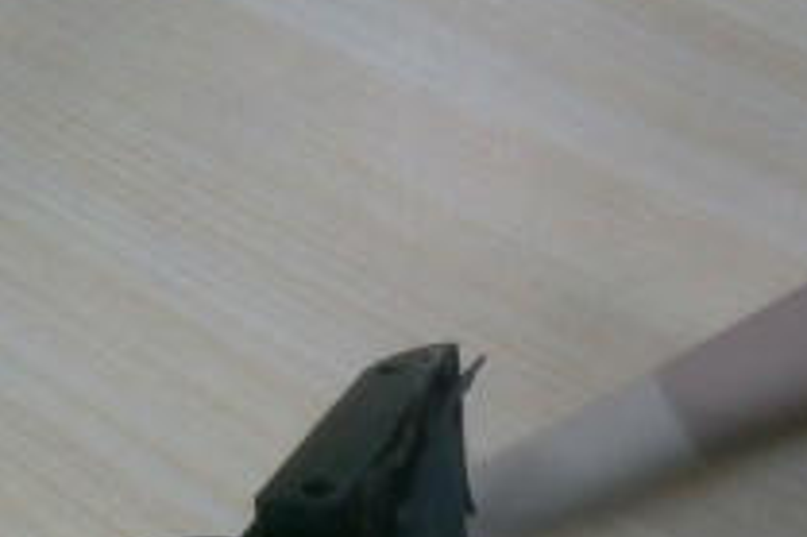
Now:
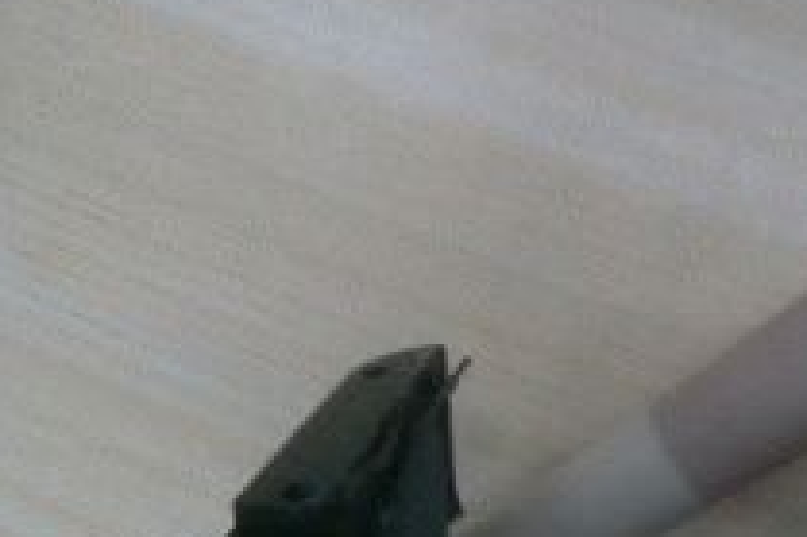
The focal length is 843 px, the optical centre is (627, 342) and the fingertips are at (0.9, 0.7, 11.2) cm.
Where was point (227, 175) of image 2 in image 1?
[324, 163]
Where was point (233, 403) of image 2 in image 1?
[295, 351]
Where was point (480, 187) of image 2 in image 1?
[536, 189]
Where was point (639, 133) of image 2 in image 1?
[677, 156]
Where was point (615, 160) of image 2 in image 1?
[655, 176]
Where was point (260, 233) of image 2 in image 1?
[343, 212]
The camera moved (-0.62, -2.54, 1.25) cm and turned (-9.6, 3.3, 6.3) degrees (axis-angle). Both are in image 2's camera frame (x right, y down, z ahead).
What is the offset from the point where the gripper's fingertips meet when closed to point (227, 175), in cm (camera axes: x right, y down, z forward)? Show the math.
In image 1: (324, 163)
Lens distortion: small
Corrected for the turn = (324, 163) rotated by (9.6, -3.3, -6.3) degrees = (224, 43)
Disparity in y = 43 − 175 = -132 px
Pixels from centre = 43 − 342 = -299 px
Depth = (focal length × move down − pixels from centre × move ahead) / disparity = (843 × (-2.54) − (-299) × 1.25) / (-132) = (-2141.22 − (-373.75)) / (-132) = -1767.47 / (-132) = 13.4 cm
Right of the camera = (x − centre x) × depth / focal length = (227 − 627) × 13.4 / 843 = -6.4 cm
Down from the camera = (y − centre y) × depth / focal length = (175 − 342) × 13.4 / 843 = -2.7 cm
From the fingertips = (right, down, depth) − fingertips = (-6.4, -2.7, 13.4) − (0.9, 0.7, 11.2) = (-7.3, -3.4, 2.2) cm
If I closed now, would that point be between the fingertips? no
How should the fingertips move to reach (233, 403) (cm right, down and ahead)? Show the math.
In image 1: (295, 351)
Lens distortion: small
Corrected for the turn = (295, 351) rotated by (9.6, -3.3, -6.3) degrees = (230, 248)
Disparity in y = 248 − 403 = -155 px
Pixels from centre = 248 − 342 = -94 px
Depth = (focal length × move down − pixels from centre × move ahead) / disparity = (843 × (-2.54) − (-94) × 1.25) / (-155) = (-2141.22 − (-117.5)) / (-155) = -2023.72 / (-155) = 13.1 cm
Right of the camera = (x − centre x) × depth / focal length = (233 − 627) × 13.1 / 843 = -6.1 cm
Down from the camera = (y − centre y) × depth / focal length = (403 − 342) × 13.1 / 843 = 0.9 cm
From the fingertips = (right, down, depth) − fingertips = (-6.1, 0.9, 13.1) − (0.9, 0.7, 11.2) = (-7.0, 0.2, 1.9) cm
If I closed now, would that point be between the fingertips? no
